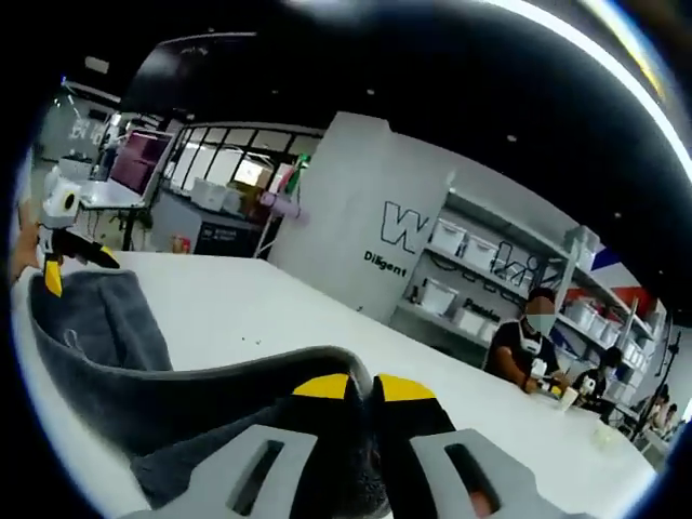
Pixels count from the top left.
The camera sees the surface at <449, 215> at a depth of 2.440 meters.
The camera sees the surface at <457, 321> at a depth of 2.026 meters.
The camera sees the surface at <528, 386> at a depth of 0.712 meters.
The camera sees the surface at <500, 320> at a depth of 2.294 meters.
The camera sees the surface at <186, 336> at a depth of 0.320 meters.
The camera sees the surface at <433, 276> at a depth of 2.519 meters.
